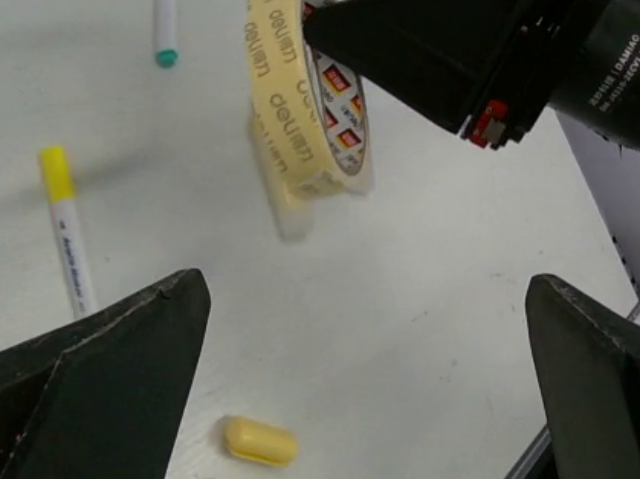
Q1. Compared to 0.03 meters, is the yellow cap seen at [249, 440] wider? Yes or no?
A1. No.

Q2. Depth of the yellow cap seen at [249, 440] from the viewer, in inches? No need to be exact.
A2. Estimated at 13 inches.

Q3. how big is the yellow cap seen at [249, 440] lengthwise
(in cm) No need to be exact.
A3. I'd say 5 centimeters.

